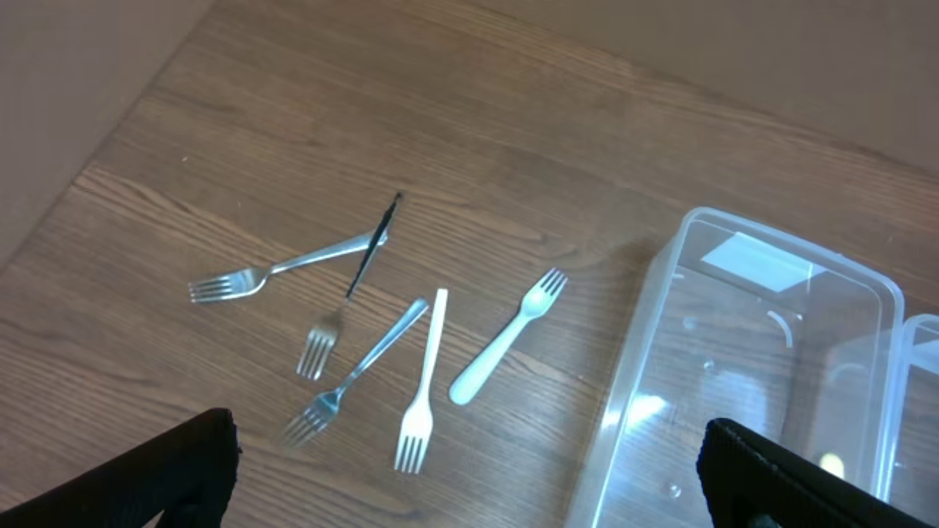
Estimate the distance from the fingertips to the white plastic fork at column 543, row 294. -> 38.1 cm
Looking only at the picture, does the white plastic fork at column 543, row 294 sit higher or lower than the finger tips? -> higher
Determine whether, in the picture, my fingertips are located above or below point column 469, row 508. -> above
